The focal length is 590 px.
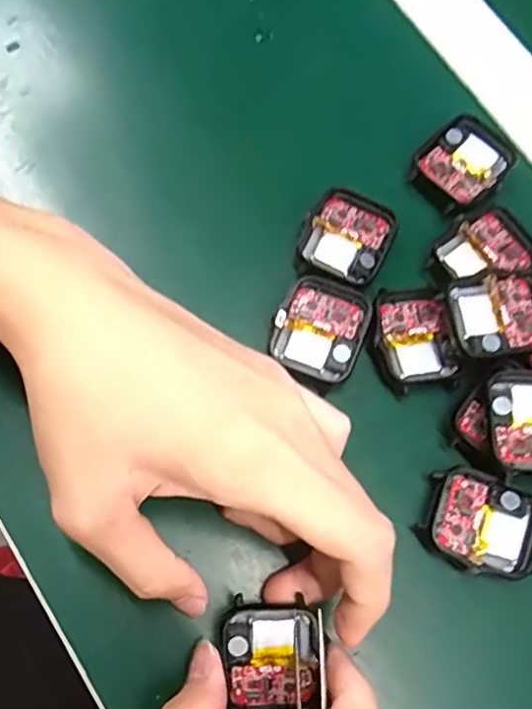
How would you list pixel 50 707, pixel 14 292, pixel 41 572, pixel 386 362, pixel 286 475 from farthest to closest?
pixel 50 707, pixel 386 362, pixel 41 572, pixel 14 292, pixel 286 475

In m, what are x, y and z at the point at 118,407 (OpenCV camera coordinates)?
(-0.048, 0.018, 0.189)

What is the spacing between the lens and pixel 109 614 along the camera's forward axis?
0.218 m

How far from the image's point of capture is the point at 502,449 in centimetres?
24.8

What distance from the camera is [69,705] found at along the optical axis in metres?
0.342

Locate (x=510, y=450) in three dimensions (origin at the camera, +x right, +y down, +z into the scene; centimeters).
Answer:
(9.8, 4.0, 24.8)

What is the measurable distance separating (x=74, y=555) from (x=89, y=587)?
1.5 cm

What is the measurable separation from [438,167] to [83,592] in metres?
0.250

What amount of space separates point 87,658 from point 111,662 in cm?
1.0

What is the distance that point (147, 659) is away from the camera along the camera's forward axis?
0.693 feet

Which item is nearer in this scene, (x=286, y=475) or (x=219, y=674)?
(x=286, y=475)

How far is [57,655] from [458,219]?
34.1cm

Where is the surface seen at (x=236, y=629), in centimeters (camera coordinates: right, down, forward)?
(-1.1, 10.3, 21.1)

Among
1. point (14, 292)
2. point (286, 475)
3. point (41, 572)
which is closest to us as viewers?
point (286, 475)

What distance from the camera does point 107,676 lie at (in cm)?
20.7

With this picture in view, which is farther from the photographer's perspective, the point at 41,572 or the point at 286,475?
the point at 41,572

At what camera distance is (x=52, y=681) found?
34.5 centimetres

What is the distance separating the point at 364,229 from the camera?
0.285 metres

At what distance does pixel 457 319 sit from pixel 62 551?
19.1 cm

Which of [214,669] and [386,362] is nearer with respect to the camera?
[214,669]

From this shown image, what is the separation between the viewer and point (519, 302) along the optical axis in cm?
27.0

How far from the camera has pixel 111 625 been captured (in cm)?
21.6

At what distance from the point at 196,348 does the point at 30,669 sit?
0.909 ft
